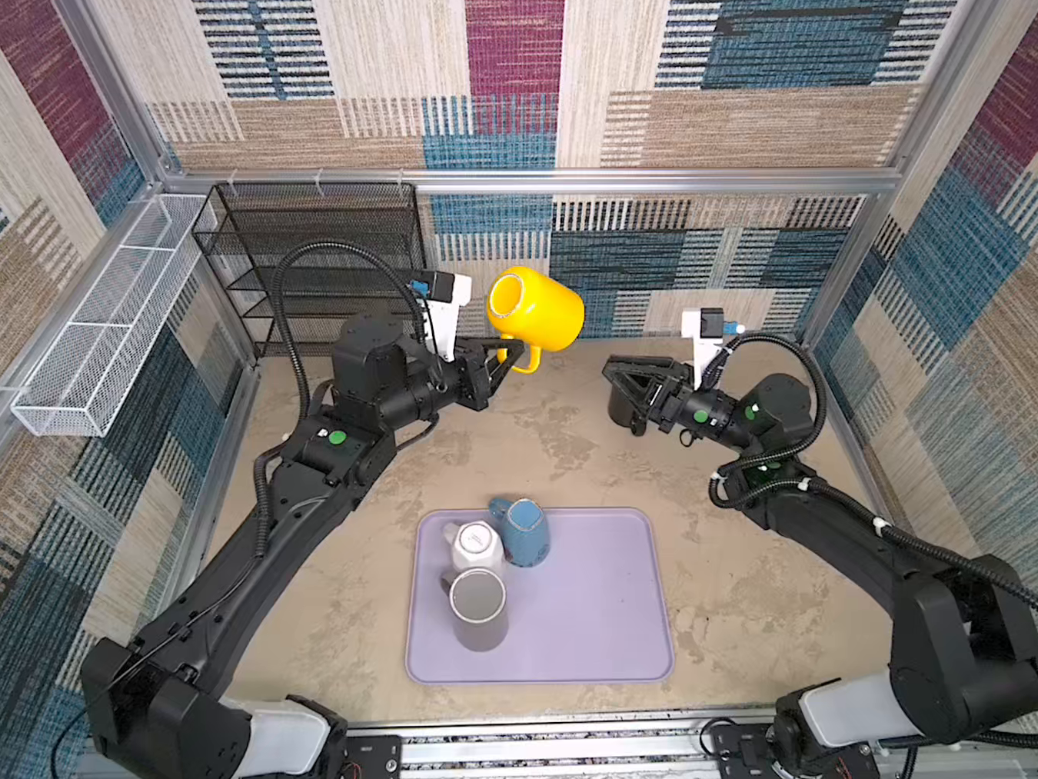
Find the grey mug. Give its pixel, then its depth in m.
(477, 596), 0.780 m
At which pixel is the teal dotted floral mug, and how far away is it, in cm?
(523, 524), 85.3 cm
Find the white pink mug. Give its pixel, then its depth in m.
(477, 543), 0.832 m
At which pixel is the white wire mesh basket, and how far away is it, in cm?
(79, 386), 71.6 cm
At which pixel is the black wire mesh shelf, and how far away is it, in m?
(288, 260), 0.539 m
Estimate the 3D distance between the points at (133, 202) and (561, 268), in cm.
72.5
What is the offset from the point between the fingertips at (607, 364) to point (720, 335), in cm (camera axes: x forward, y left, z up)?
-5.9, -11.8, 2.9
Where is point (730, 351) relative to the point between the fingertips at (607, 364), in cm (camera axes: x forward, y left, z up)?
-5.5, -13.1, 1.2
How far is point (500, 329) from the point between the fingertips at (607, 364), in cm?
15.0
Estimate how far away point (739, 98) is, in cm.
88.0
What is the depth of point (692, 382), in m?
0.675
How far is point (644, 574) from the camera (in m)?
0.918
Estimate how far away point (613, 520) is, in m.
0.963
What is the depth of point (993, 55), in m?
0.791
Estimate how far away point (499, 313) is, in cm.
66.0
